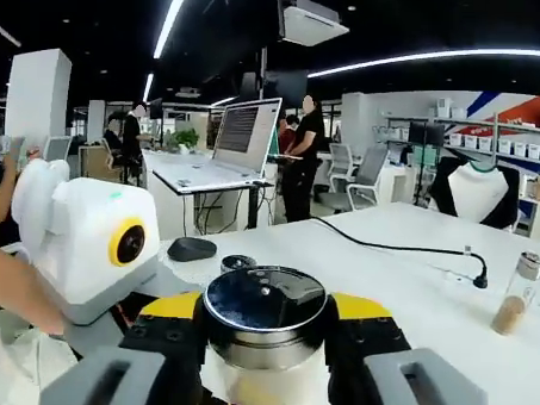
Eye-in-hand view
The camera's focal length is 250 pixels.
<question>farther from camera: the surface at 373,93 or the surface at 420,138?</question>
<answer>the surface at 373,93</answer>
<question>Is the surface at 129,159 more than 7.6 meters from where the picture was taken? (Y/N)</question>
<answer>N</answer>
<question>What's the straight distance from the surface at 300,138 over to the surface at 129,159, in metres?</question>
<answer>~2.69 meters</answer>
